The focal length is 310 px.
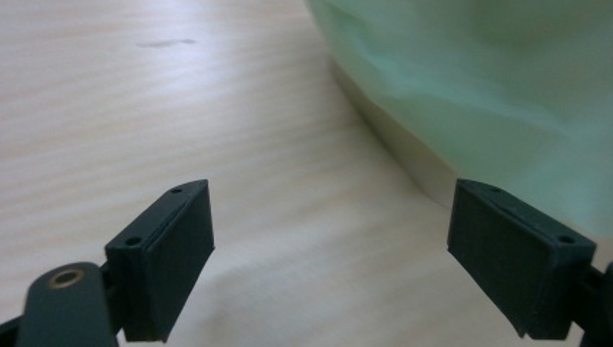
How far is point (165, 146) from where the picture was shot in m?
0.161

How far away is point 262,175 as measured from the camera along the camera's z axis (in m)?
0.159

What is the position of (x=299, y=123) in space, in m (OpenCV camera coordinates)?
(-0.004, -0.029, 0.181)

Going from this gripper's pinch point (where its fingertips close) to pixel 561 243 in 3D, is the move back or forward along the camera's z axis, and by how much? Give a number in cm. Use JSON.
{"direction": "back", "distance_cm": 5.1}

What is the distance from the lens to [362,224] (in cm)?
15.1

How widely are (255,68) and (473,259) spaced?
16.7cm

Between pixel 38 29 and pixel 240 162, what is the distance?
0.164 meters

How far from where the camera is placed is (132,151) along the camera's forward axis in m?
0.157

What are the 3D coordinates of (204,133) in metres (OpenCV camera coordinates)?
(-0.055, -0.022, 0.169)

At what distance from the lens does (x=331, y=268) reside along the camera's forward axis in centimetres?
13.8

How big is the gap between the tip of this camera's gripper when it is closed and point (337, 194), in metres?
0.045

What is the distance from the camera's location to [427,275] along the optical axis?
14.1cm

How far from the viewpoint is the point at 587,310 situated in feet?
0.203

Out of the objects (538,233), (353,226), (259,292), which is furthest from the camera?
(353,226)

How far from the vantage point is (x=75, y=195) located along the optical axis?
0.141 m

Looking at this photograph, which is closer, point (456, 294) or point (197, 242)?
point (197, 242)

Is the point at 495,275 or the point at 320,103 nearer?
the point at 495,275

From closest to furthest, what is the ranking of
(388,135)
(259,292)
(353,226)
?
1. (259,292)
2. (353,226)
3. (388,135)

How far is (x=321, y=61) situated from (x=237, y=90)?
63 mm

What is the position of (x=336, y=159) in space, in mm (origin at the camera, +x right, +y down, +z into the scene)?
(16, -8, 169)

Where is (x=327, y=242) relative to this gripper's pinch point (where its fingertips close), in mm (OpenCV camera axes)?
(0, 24, 30)

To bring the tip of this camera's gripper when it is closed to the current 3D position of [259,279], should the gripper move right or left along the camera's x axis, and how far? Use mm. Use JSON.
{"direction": "left", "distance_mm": 29}

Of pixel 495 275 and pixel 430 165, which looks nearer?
pixel 495 275

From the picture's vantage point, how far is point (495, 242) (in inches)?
3.10

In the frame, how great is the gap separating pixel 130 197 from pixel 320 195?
0.089 m

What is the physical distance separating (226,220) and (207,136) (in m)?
0.050

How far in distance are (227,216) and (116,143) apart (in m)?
0.071
